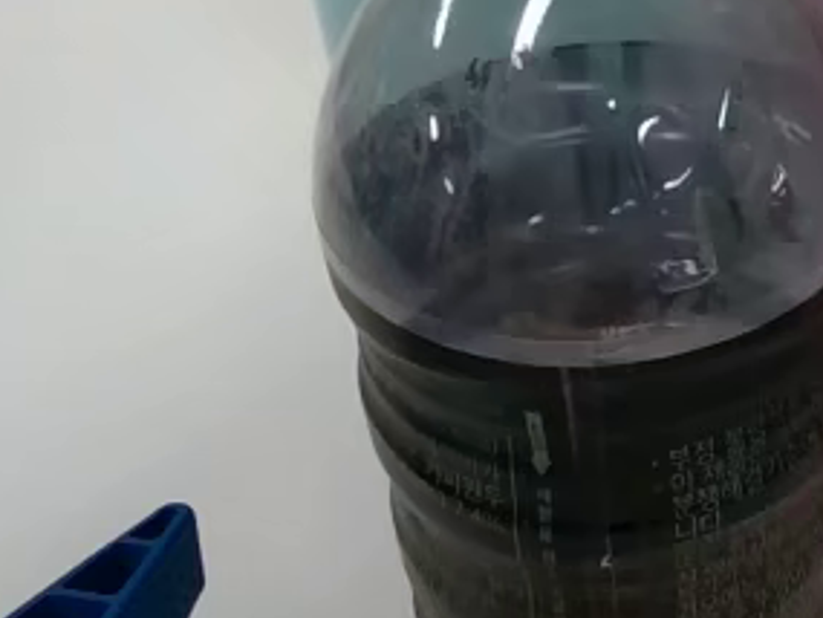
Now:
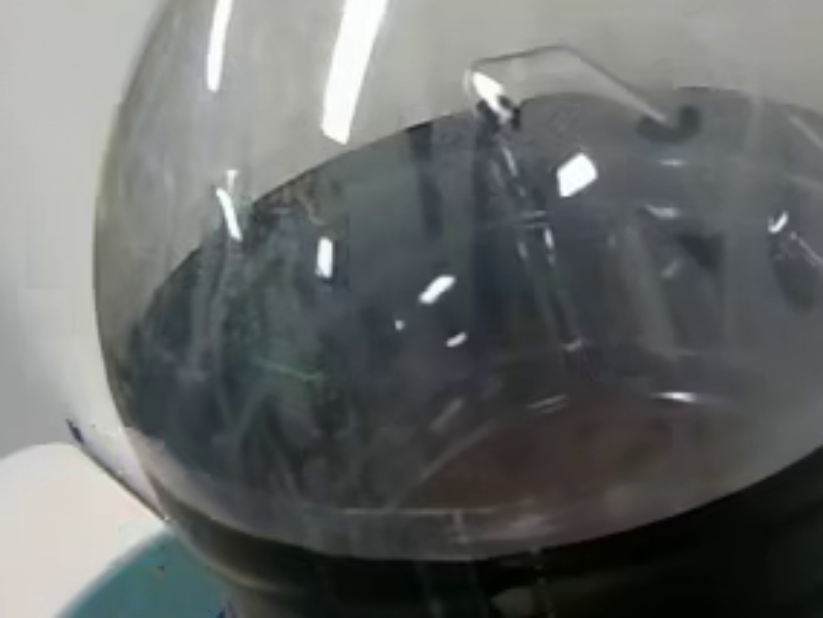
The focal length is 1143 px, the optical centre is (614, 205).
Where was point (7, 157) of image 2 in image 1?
out of view
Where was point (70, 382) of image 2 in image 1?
out of view
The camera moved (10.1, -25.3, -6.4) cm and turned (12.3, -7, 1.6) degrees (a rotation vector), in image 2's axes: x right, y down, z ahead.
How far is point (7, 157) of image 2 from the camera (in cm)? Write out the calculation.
In image 1: out of view, so can't triangulate
Estimated depth ≈ 69.8 cm
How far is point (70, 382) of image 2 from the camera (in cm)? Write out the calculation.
In image 1: out of view, so can't triangulate
Estimated depth ≈ 81.3 cm
